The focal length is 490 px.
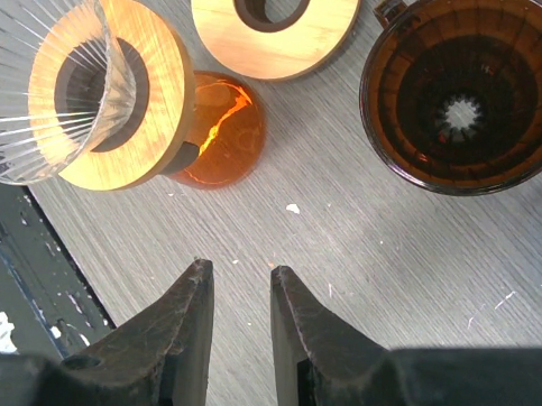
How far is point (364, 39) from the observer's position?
34.5 centimetres

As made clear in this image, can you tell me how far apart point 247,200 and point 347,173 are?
0.260ft

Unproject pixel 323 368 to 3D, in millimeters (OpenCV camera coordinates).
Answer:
(8, 24, 71)

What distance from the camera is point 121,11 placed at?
24.3 cm

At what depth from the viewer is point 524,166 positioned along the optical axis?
24.4 centimetres

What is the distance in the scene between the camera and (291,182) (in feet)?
1.196

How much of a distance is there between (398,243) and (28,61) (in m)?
0.254

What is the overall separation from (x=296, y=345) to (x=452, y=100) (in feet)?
0.923

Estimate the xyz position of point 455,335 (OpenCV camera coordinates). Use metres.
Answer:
(0.123, 0.089, 0.328)

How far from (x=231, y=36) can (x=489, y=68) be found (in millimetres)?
170

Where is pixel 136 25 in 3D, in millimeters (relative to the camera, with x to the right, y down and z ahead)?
(-67, -89, 241)

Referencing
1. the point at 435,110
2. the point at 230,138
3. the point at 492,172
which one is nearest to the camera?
the point at 492,172

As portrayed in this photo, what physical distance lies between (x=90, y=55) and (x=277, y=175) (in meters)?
0.165

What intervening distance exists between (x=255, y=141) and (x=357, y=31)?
0.347ft

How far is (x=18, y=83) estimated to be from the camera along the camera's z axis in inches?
9.57

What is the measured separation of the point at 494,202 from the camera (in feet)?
1.049

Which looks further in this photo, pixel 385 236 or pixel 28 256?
pixel 28 256

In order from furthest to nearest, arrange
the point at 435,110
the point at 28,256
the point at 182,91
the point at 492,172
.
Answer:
the point at 28,256, the point at 435,110, the point at 492,172, the point at 182,91

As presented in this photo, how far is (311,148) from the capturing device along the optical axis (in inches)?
14.14

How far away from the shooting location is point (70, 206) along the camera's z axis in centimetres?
43.3

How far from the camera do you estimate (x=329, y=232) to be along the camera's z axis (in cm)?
35.6

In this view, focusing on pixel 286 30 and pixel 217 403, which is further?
pixel 217 403

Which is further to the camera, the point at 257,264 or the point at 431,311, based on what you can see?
the point at 257,264
